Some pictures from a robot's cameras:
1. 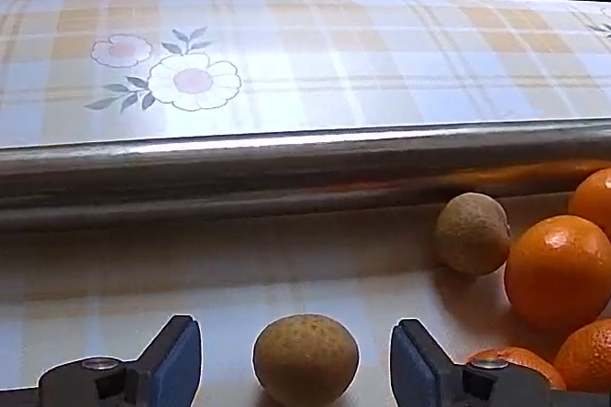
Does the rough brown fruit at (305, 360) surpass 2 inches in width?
No.
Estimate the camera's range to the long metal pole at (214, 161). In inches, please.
8.4
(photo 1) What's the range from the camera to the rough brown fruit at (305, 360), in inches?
6.7
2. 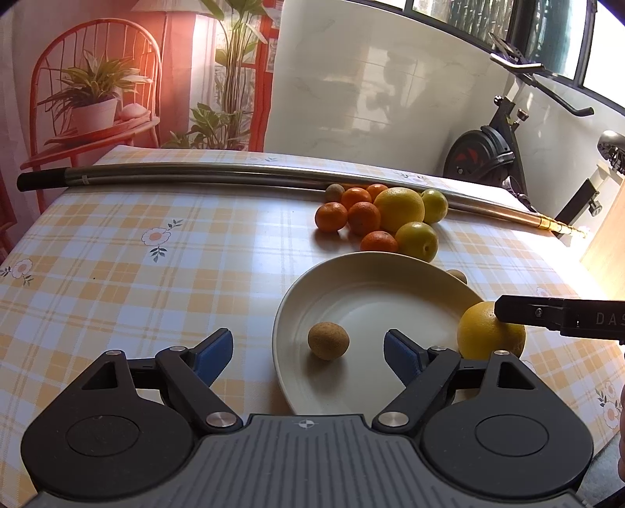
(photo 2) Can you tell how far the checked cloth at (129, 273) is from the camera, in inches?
8.9
